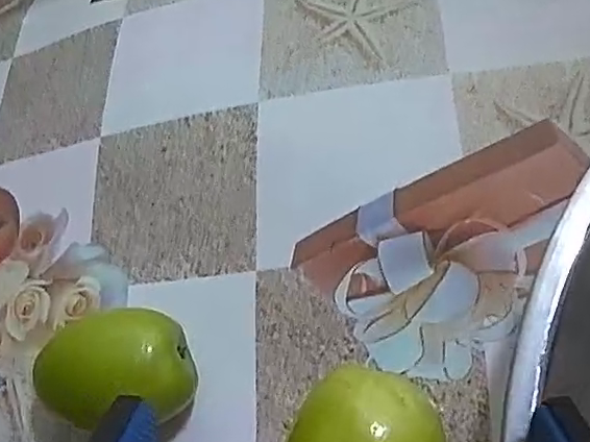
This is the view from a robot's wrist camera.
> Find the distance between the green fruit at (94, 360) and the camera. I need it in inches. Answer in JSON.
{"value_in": 6.5}
